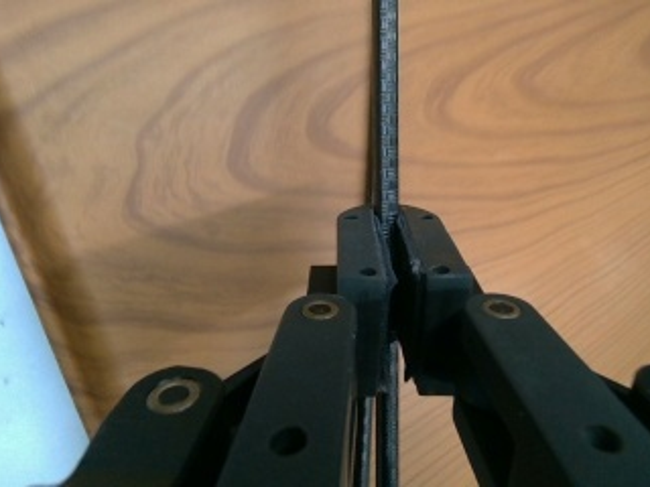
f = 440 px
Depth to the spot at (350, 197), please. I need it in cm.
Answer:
13.8 cm, roughly.
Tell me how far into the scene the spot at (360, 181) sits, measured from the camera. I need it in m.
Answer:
Looks like 0.140 m.
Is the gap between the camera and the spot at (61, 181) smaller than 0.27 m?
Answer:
yes
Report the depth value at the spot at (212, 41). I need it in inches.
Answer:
5.0 in, roughly.
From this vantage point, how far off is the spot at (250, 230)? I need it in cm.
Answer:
It's 12.6 cm away.
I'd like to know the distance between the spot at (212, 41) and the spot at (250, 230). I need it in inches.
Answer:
Just about 2.2 in.
